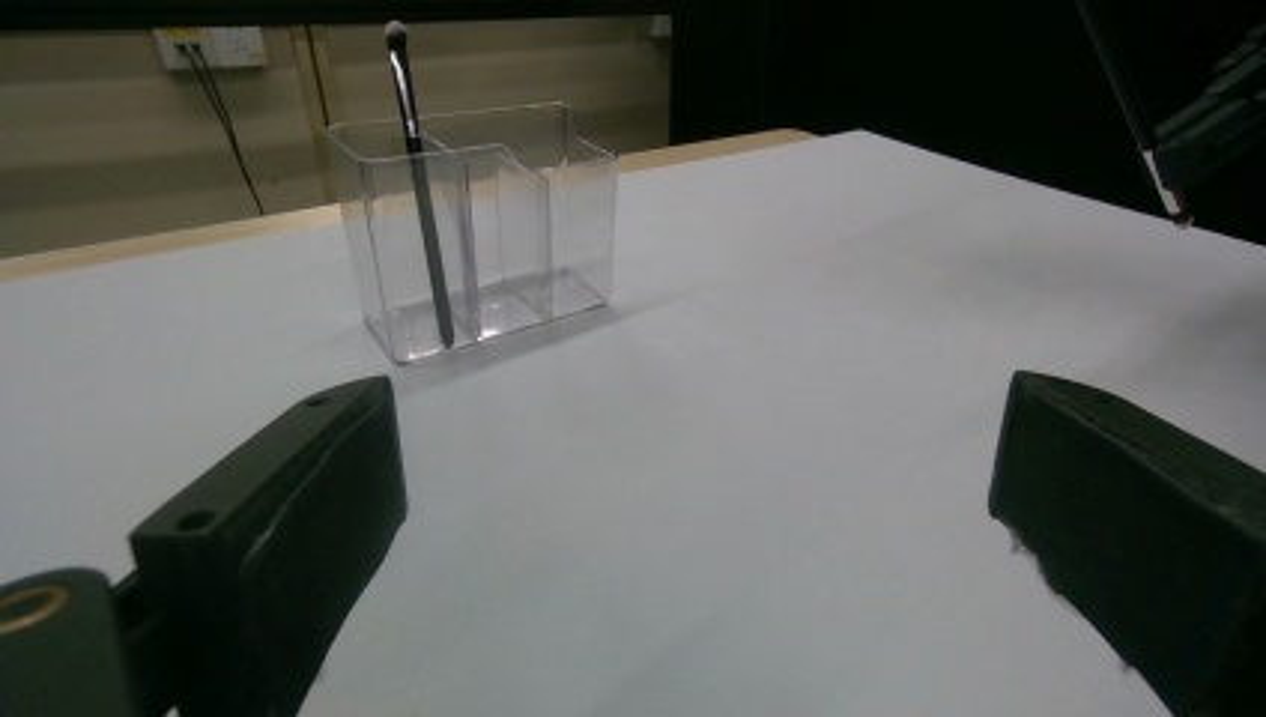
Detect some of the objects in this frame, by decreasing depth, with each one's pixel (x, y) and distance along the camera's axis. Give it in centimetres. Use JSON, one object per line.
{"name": "white power outlet", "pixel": [219, 46], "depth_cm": 119.8}
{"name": "clear plastic organizer", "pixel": [506, 216], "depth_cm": 30.4}

